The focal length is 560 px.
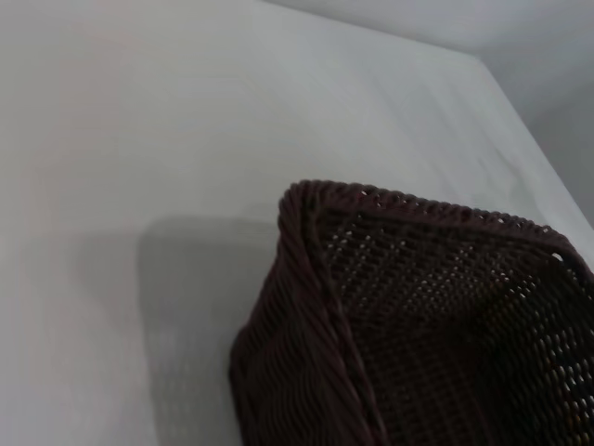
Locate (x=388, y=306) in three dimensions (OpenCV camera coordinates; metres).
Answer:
(0.063, 0.052, 0.364)

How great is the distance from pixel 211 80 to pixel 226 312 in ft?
0.616

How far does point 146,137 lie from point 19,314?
0.462 ft

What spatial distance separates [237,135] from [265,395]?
0.665 ft

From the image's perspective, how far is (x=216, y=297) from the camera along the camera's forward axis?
31.9cm

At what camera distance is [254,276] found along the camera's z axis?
1.134 ft

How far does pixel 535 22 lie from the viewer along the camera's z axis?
2.664 ft

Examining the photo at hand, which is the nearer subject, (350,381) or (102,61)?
(350,381)

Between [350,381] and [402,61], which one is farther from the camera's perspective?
[402,61]

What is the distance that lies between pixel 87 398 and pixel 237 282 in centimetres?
11.1

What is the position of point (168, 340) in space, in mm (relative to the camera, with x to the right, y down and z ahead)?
(-62, 58, 287)

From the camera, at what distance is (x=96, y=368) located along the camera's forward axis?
258 mm

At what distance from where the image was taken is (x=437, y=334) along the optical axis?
15.99 inches

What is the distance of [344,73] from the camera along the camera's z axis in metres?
0.561

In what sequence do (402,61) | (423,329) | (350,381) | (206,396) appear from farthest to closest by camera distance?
(402,61) → (423,329) → (206,396) → (350,381)

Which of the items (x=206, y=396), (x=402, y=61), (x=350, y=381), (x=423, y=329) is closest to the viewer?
(x=350, y=381)

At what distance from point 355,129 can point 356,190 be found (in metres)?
0.243

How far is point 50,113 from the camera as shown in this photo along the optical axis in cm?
31.6

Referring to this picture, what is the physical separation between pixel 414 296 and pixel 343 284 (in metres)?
0.061

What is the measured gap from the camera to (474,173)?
631 millimetres

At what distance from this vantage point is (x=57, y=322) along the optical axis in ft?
0.845

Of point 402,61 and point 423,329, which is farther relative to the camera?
point 402,61

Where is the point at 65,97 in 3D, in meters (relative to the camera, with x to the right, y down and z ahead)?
(-0.130, -0.074, 0.328)
